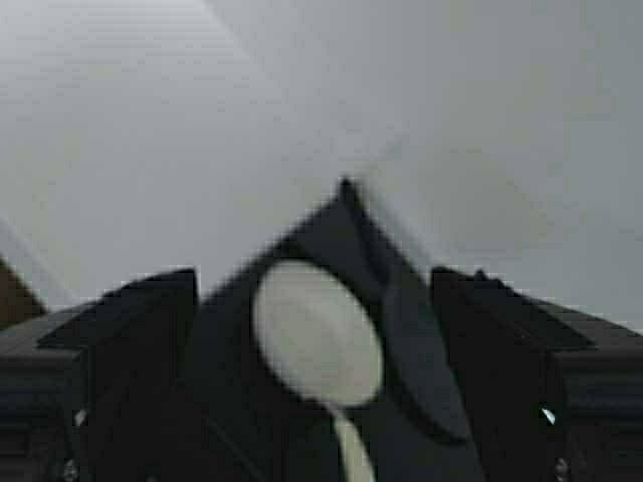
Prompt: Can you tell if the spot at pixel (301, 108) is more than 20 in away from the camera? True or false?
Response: true

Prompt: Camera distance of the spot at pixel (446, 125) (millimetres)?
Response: Its depth is about 1006 mm.

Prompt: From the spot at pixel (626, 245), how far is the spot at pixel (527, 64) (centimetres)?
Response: roughly 30.0 cm

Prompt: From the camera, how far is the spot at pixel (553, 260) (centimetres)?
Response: The depth is 102.3 cm.

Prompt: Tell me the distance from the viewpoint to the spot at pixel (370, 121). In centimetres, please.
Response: 104.1 cm, roughly.

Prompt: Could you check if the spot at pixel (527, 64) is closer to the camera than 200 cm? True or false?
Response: true

